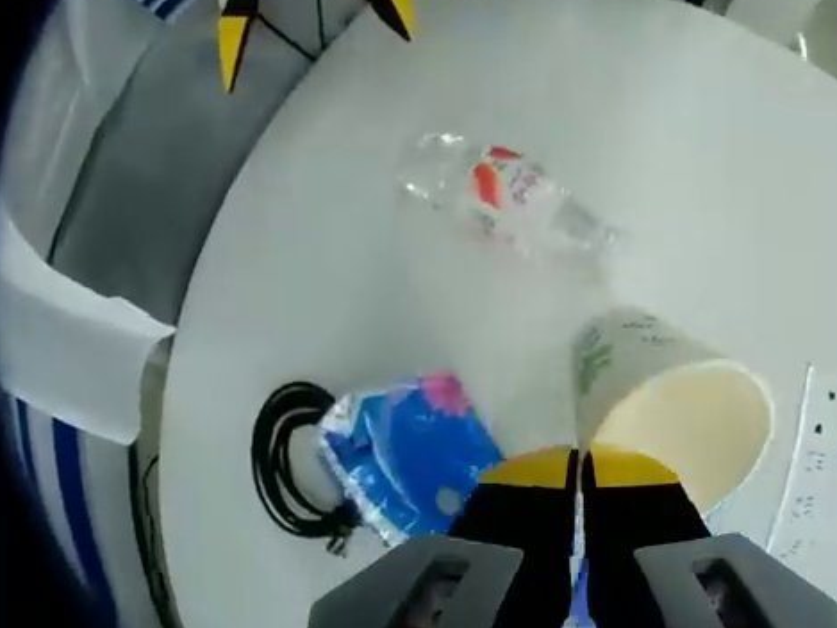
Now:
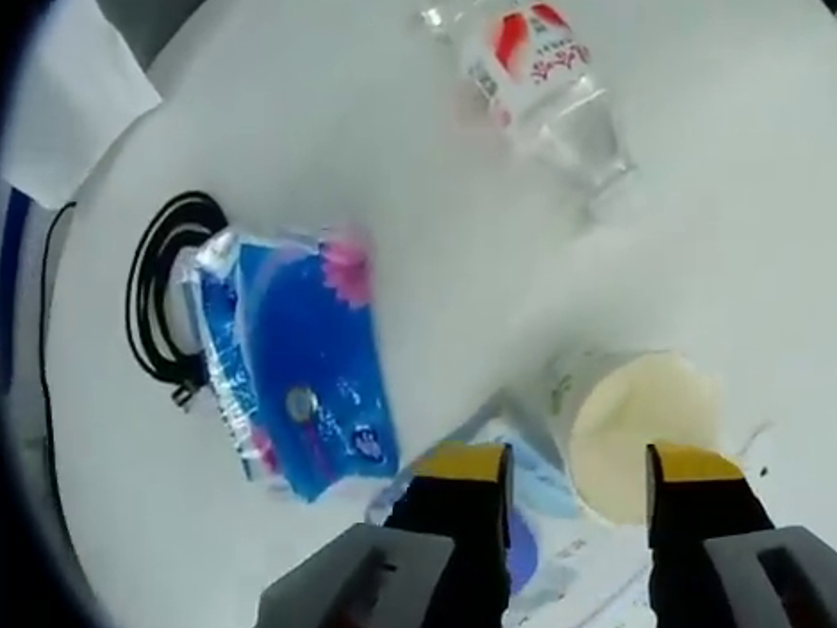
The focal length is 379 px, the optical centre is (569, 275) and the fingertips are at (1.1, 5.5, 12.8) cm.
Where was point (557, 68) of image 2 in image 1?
[529, 189]
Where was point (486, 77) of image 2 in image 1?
[485, 218]
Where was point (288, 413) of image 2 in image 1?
[441, 510]
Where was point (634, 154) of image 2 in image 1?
[608, 219]
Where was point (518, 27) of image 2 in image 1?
[487, 174]
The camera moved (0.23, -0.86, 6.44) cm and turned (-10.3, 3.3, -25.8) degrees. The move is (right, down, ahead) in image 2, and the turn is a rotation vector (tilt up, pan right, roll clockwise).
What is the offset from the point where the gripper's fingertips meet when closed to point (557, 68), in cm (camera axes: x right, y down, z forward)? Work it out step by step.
Same point in image 1: (529, 189)
Lens distortion: too large to triangulate
Depth by eye ≈ 15.0 cm
Right of the camera ≈ -0.5 cm
Down from the camera ≈ -9.2 cm
Offset = (right, down, depth) - fingertips = (-0.5, -9.2, 15.0) - (1.1, 5.5, 12.8) = (-1.6, -14.7, 2.2) cm
Between the fingers? no
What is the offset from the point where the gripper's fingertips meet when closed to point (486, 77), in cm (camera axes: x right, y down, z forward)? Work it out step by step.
Same point in image 1: (485, 218)
Lens distortion: too large to triangulate
Depth by eye ≈ 15.6 cm
Right of the camera ≈ -3.9 cm
Down from the camera ≈ -9.2 cm
Offset = (right, down, depth) - fingertips = (-3.9, -9.2, 15.6) - (1.1, 5.5, 12.8) = (-5.0, -14.7, 2.8) cm
Between the fingers? no
